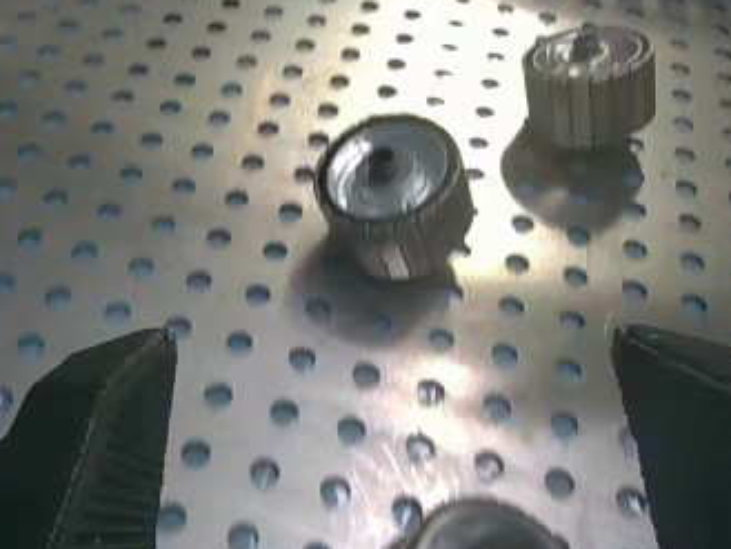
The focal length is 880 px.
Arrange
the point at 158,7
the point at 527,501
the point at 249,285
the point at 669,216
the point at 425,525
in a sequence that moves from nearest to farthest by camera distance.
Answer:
the point at 425,525, the point at 527,501, the point at 249,285, the point at 669,216, the point at 158,7

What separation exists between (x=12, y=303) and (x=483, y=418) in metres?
0.110

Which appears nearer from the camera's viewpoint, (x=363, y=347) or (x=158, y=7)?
(x=363, y=347)

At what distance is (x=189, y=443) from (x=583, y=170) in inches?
5.42

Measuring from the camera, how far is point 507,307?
21.4 cm

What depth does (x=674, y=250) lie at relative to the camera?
23.3 centimetres

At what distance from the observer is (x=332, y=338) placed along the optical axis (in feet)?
0.660

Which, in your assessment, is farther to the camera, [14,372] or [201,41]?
[201,41]

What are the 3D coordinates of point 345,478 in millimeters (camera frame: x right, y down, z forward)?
(-4, 42, 179)

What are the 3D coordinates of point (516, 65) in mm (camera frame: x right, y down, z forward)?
(47, -67, 281)

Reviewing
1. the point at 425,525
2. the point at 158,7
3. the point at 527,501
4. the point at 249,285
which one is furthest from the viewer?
the point at 158,7

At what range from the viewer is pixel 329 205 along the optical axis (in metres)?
0.203

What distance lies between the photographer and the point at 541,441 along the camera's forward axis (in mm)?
190

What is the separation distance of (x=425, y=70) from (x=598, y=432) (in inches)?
5.16

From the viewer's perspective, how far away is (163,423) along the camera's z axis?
9.4 cm

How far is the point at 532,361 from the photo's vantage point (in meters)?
0.204

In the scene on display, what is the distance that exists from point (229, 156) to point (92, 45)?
6.5 centimetres

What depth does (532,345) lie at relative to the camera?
0.679 ft

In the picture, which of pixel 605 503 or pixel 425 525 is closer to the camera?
pixel 425 525

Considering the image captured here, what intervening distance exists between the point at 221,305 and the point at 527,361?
7.2 cm

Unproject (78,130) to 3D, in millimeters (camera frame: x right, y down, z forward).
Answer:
(-80, -40, 236)

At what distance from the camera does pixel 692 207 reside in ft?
0.804

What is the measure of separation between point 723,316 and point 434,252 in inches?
2.94
